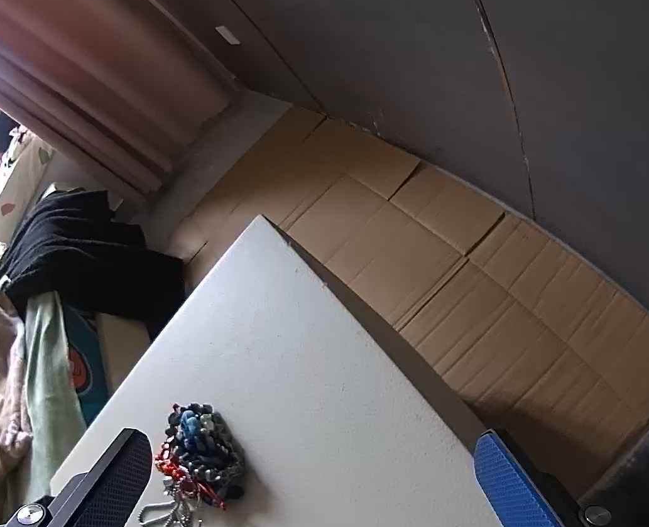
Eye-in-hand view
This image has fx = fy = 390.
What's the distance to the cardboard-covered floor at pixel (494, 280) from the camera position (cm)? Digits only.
64.4
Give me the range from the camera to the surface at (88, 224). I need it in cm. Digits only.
102.5
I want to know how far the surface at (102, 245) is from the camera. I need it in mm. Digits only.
958
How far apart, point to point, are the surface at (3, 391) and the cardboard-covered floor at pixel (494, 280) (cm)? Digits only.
95.7
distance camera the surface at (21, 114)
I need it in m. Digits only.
1.040
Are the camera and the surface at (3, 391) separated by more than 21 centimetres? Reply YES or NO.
YES
